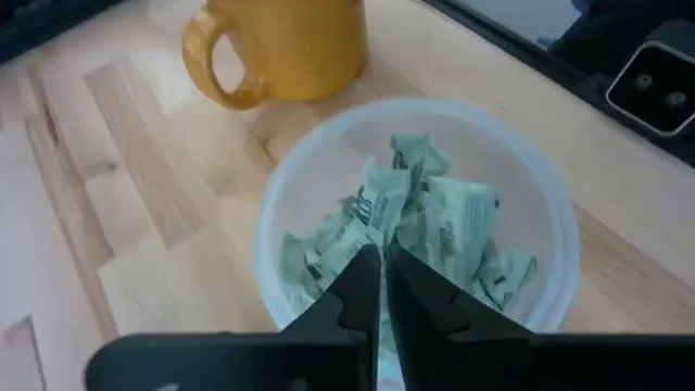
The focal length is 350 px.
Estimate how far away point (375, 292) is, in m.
0.07
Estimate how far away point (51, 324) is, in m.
0.21
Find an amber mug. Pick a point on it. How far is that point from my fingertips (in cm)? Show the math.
Where the fingertips would meet: pixel (383, 260), depth: about 11.0 cm
Amber mug: pixel (285, 46), depth: about 21.7 cm
Forward = object depth - fingertip depth = 21.7 - 11.0 = 10.7 cm
Right of the fingertips: about -5.1 cm
Down from the fingertips: about -11.3 cm
Distance = sqrt(forward^2 + right^2 + down^2) = sqrt(10.7^2 + (-5.1)^2 + (-11.3)^2) = 16.4 cm
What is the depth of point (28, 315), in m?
0.21
